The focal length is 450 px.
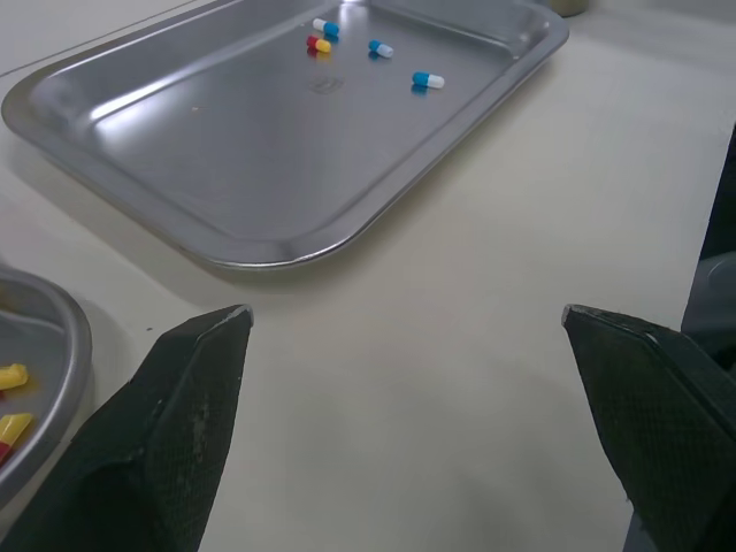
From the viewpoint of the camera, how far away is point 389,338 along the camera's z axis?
171 mm

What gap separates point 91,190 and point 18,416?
0.117 metres

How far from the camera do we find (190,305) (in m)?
0.173

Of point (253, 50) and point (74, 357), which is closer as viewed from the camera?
point (74, 357)

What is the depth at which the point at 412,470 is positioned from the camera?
0.459 ft

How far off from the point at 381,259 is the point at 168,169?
0.393 feet

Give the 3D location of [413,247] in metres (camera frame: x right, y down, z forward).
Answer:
(0.018, -0.013, 0.201)

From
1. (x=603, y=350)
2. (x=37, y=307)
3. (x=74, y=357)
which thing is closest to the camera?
(x=603, y=350)

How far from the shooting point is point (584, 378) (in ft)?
0.307

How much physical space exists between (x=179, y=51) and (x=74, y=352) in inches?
9.05

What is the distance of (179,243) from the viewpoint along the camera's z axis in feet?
0.538

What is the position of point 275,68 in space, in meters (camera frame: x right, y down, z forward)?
(-0.065, -0.140, 0.301)

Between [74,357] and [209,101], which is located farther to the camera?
[209,101]

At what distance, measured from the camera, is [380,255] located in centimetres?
19.7

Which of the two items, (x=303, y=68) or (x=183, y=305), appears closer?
(x=183, y=305)

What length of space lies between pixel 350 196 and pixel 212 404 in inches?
6.19

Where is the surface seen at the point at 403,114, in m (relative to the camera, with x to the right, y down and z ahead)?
(0.019, -0.096, 0.268)

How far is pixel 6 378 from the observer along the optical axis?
14.6 cm

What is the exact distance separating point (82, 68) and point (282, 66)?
0.118 m

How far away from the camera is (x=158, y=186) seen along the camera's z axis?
215 millimetres

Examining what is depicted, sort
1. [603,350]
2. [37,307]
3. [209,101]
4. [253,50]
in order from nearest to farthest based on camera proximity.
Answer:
1. [603,350]
2. [37,307]
3. [209,101]
4. [253,50]

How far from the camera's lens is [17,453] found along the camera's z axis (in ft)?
0.383

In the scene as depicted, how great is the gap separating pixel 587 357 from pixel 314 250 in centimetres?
10.0
